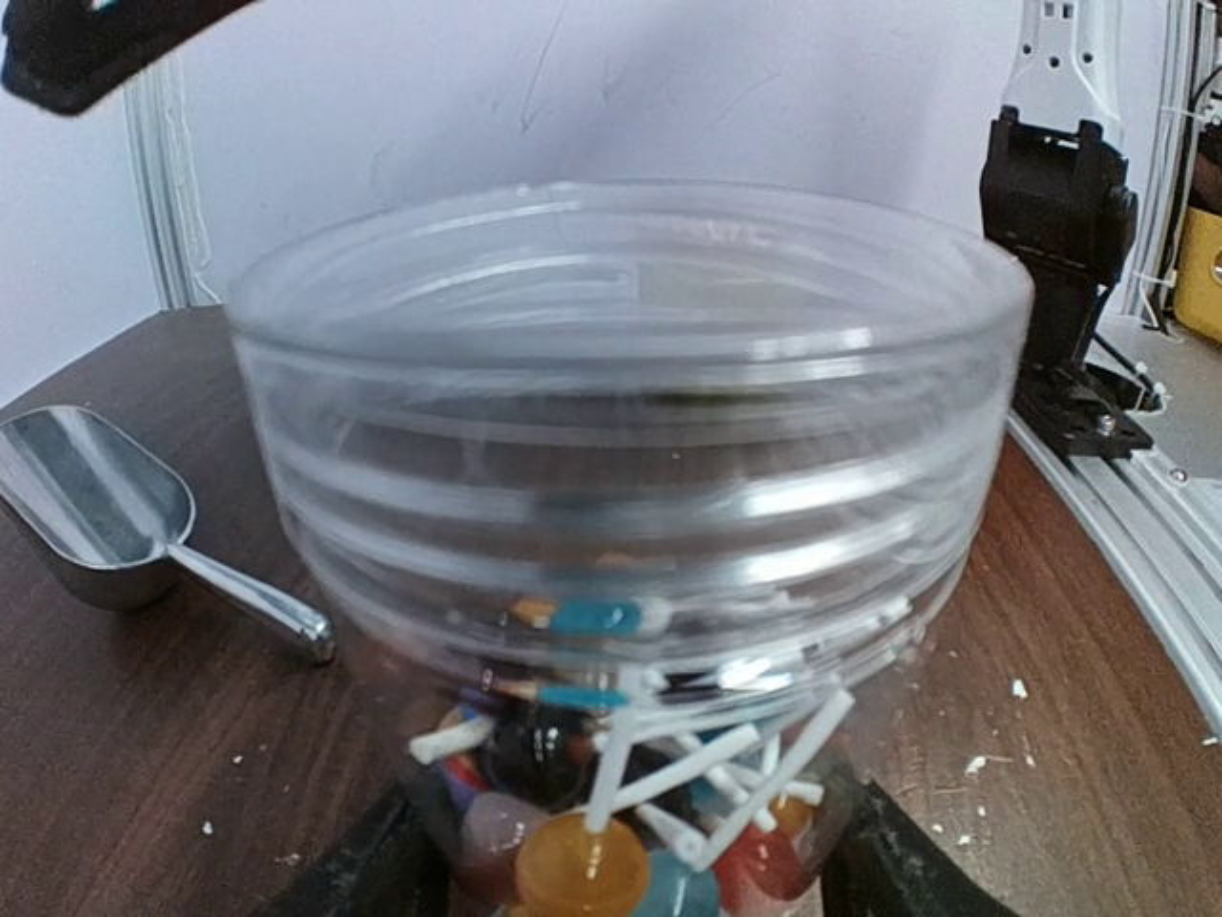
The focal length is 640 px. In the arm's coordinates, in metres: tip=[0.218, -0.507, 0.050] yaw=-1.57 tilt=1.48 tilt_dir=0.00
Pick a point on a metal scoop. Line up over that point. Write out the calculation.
Metal scoop: pixel (107, 511)
Where the gripper would land: (638, 901)
Error right in the picture ~ -0.193 m
Error up in the picture ~ 0.097 m
Picture right, in the arm's axes = (cos(yaw), sin(yaw)) = (cos(-1.57), sin(-1.57)) = (0.001, -1.000)
Picture up, in the arm's axes = (-sin(yaw), cos(yaw)) = (1.000, 0.001)
Move = error right * picture right + error up * picture up = -0.193 * (0.001, -1.000) + 0.097 * (1.000, 0.001) = (0.097, 0.193) m
New position = tip + move = (0.218, -0.507) + (0.097, 0.193) = (0.315, -0.314) m
Length of the move = sqrt(0.097**2 + 0.193**2) = 0.216 m
Lined up to begin with (within 0.02 m)? 0.216 >= 0.02, so no
